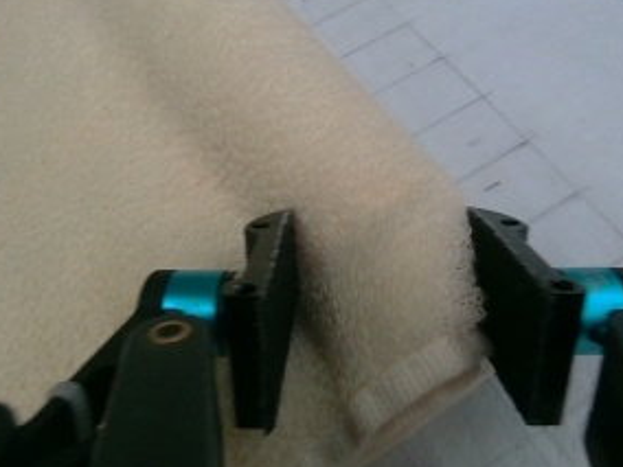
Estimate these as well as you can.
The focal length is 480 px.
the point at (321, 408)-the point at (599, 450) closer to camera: the point at (599, 450)
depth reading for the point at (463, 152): 126 mm
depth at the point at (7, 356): 113 mm
